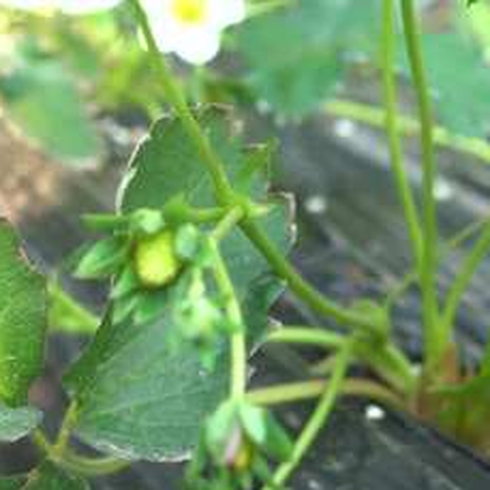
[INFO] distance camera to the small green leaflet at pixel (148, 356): 30.5 cm
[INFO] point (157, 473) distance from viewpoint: 35.9 cm
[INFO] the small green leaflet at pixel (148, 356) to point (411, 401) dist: 8.0 cm
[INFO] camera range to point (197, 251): 26.4 cm
